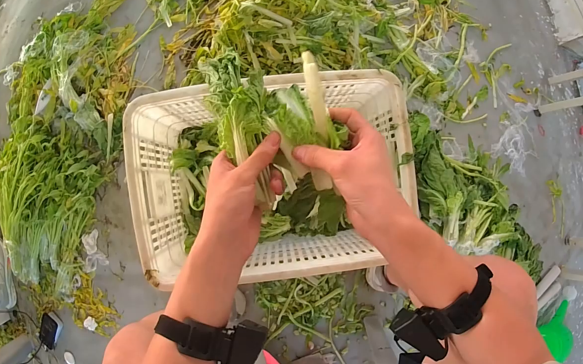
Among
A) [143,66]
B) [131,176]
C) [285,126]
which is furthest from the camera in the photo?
[143,66]

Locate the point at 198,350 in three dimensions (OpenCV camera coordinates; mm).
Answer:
(-91, 152, 242)

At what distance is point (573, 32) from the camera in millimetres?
782

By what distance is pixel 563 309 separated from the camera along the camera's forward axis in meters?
0.797

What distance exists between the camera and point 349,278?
32.92 inches

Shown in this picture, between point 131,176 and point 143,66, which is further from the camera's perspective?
point 143,66

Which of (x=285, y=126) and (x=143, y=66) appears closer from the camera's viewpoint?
(x=285, y=126)

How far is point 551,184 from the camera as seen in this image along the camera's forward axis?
905 millimetres

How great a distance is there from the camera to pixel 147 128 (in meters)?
0.589

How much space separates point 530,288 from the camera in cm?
28.7

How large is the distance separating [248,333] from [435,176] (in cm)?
67.0

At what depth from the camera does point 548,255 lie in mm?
858

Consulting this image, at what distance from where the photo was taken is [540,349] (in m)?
0.203

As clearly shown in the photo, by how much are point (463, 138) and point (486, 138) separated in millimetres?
97

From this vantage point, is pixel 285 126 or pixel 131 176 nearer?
pixel 285 126

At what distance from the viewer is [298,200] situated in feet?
1.137

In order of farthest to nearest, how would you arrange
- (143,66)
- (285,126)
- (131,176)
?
1. (143,66)
2. (131,176)
3. (285,126)

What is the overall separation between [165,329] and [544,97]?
1.404 meters

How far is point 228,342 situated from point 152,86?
79.3 centimetres

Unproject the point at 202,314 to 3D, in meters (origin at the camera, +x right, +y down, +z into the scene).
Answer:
(-0.087, 0.122, 0.258)

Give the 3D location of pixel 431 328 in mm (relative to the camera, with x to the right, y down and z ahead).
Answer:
(139, 147, 257)

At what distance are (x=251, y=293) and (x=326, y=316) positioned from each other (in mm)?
228

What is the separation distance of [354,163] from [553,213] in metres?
1.178
